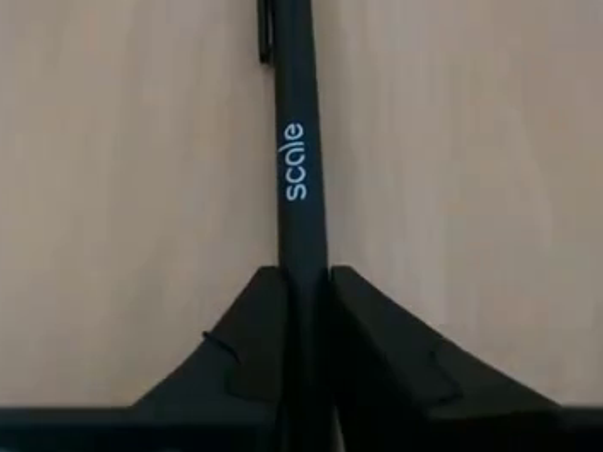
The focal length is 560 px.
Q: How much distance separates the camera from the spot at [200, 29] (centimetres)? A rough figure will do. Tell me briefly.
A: About 12 cm.
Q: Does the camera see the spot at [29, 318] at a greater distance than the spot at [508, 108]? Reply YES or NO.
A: NO
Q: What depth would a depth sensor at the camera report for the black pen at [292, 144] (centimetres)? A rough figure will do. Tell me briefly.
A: It's 10 cm away.
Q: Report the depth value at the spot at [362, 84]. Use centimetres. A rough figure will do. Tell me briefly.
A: 11 cm, roughly.
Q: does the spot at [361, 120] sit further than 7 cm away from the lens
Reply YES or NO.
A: YES
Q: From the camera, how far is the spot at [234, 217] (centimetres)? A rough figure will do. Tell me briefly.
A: The camera is 10 cm from the spot at [234, 217].
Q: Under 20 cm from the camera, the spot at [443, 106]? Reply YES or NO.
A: YES
